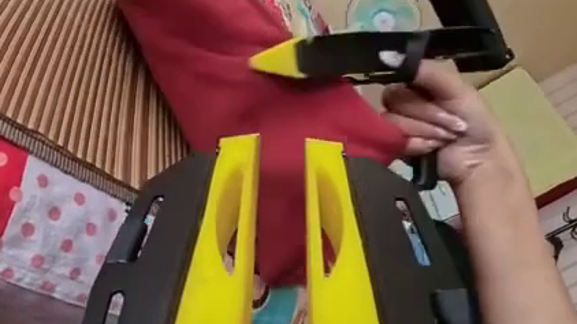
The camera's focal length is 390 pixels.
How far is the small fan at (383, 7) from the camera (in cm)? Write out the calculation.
Real size ~ 40.4 cm
Endpoints: (347, 7), (419, 7)
Size in pixels = 419 - 347 = 72 px
Distance from the camera = focal length * real size / size in pixels = 390 * 40.4 / 72 = 218.8 cm
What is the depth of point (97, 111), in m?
0.32
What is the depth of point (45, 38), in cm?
29.2
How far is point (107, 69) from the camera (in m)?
0.36
